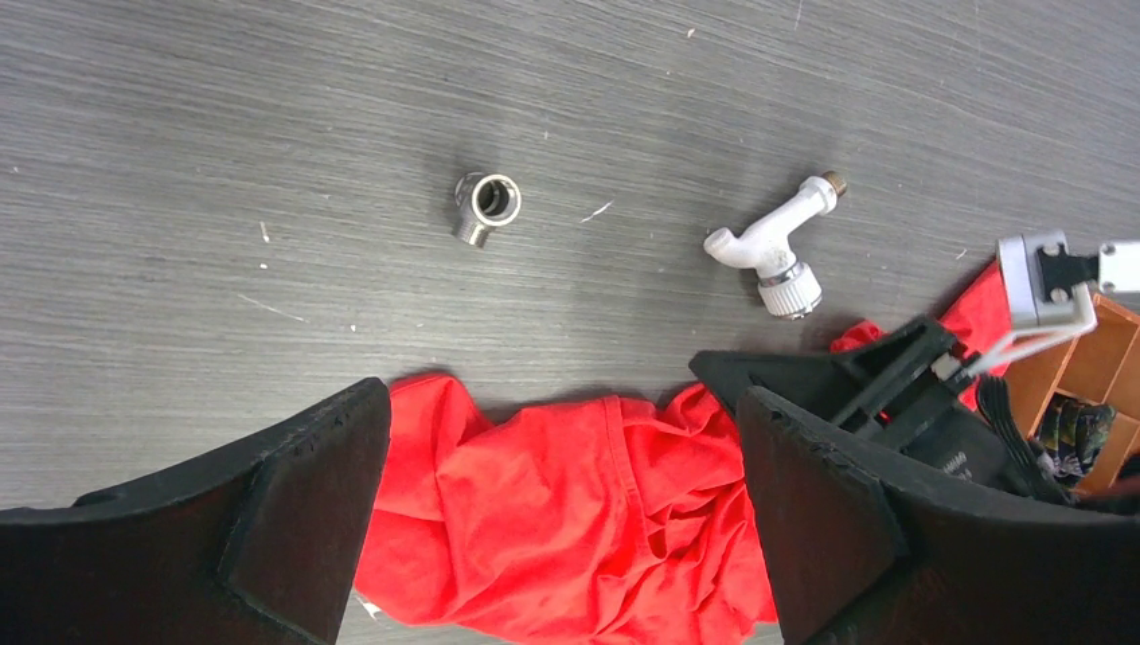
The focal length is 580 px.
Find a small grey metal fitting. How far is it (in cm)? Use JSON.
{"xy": [488, 195], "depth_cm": 30.2}
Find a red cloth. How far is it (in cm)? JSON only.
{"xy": [563, 527], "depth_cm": 37.3}
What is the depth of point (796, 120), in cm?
39.8
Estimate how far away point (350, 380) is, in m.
0.334
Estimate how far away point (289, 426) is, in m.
0.107
